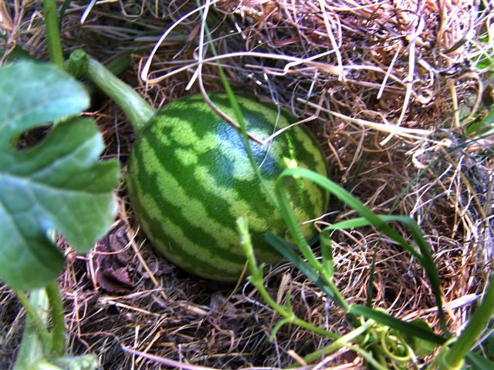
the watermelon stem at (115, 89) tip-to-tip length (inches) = 2.2
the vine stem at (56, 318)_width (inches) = 0.2
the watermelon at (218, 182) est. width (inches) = 3.9
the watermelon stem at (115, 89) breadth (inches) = 0.5
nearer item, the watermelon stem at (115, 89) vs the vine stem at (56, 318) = vine stem
